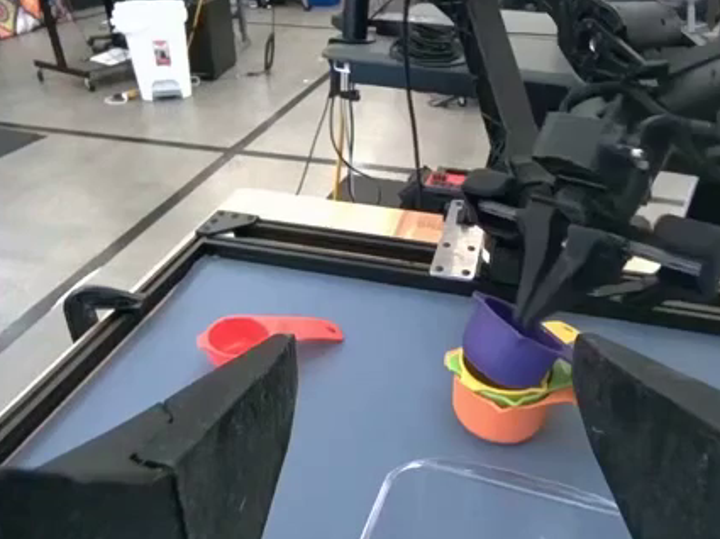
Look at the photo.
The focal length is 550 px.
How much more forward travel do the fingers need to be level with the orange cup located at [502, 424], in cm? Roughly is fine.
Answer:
26 cm
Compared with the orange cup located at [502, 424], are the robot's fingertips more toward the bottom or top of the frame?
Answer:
top
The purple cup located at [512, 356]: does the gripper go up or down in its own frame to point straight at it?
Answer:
down
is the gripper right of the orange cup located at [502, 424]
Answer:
no
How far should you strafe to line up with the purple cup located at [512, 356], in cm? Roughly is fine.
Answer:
8 cm right
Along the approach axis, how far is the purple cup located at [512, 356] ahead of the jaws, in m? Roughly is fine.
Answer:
0.26 m
